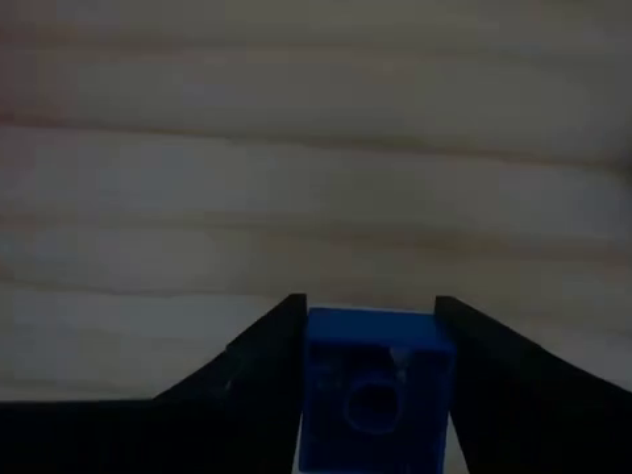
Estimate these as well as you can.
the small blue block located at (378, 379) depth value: 7.9 cm
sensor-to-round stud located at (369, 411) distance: 8.3 cm
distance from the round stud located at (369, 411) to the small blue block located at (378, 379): 0.8 cm
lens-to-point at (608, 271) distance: 12.7 cm
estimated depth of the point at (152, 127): 14.2 cm
